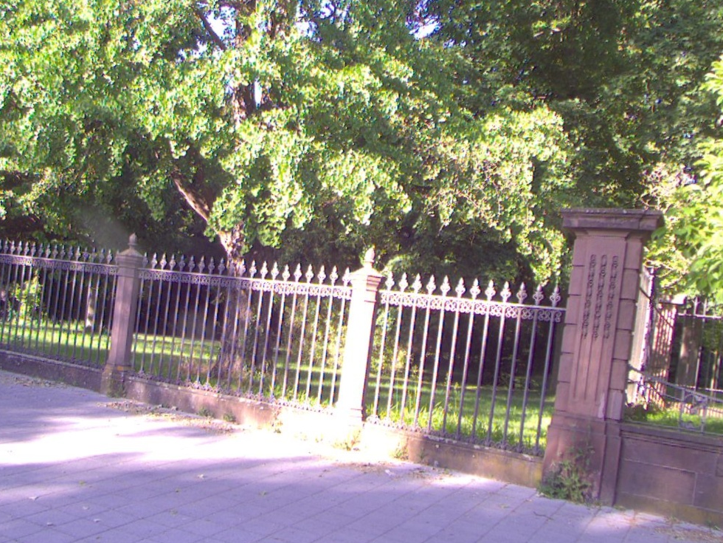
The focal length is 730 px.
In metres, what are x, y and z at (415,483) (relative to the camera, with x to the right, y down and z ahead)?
(0.51, 1.97, 6.99)

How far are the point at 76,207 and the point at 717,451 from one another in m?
24.8

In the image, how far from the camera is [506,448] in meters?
7.69

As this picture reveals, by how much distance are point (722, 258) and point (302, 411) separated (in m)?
4.68

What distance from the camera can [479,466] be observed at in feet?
25.3

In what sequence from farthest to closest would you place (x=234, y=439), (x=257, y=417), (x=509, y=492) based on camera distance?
(x=257, y=417) > (x=234, y=439) > (x=509, y=492)

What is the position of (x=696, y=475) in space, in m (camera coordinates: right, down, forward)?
(3.02, 1.79, 6.87)

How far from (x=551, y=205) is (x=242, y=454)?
8.23m

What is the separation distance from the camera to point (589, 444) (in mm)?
7123

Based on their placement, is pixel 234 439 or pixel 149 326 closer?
pixel 234 439

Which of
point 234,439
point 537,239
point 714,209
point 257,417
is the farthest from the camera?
point 537,239

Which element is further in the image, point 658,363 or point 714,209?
point 658,363

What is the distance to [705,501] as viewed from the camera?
6833 mm

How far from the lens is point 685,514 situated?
6.88m

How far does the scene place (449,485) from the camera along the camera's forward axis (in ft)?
23.4

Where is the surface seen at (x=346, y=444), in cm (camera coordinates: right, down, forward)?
(-18, 189, 817)

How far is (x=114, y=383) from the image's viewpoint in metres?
9.75

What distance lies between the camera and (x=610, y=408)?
7.18m

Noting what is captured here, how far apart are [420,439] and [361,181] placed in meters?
3.04

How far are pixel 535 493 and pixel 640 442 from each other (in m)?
1.07

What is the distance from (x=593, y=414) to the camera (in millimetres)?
7175

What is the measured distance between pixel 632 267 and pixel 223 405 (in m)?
4.98
